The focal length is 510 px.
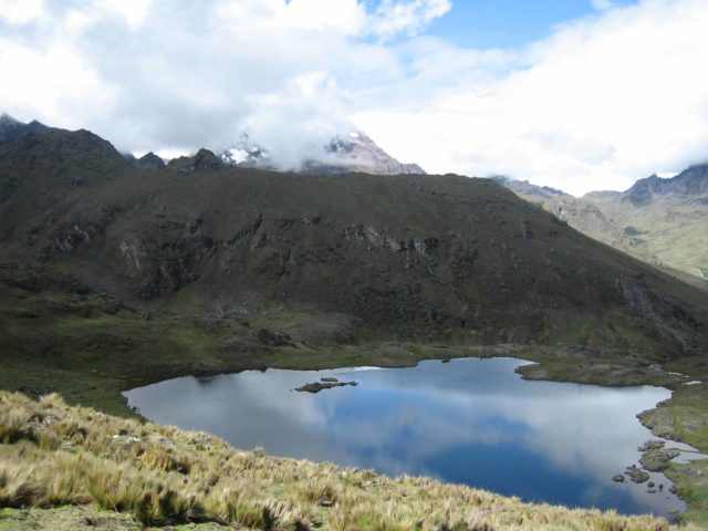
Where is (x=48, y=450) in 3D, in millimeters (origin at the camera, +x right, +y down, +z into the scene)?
(-7391, 4477, 12305)

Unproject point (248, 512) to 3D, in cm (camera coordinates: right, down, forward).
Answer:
(-199, 465, 958)

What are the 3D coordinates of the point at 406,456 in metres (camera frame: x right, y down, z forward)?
(7.37, 26.75, 71.38)

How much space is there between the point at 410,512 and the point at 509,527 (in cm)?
290

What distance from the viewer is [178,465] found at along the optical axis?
14.4 meters

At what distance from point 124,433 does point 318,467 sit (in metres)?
7.65

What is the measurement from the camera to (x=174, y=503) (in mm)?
9062

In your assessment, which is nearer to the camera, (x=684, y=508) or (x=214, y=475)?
(x=214, y=475)

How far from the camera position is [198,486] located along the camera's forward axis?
11.1 metres

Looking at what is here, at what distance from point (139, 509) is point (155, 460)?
5.46m

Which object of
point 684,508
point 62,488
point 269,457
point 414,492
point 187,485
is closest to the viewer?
point 62,488

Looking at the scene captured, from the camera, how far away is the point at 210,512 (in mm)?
9453

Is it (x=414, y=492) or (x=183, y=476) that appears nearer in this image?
(x=183, y=476)

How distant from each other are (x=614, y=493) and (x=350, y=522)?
215ft

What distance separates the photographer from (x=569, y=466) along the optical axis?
7162cm

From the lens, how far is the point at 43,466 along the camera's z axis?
944 centimetres

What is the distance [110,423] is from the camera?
19.1m

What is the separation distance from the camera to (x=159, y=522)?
8617mm

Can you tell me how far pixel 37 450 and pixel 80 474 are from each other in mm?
2889

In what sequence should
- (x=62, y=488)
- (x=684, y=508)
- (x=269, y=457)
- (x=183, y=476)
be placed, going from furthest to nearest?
(x=684, y=508)
(x=269, y=457)
(x=183, y=476)
(x=62, y=488)

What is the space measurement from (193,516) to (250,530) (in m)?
1.07

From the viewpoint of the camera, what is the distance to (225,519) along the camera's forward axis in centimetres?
934
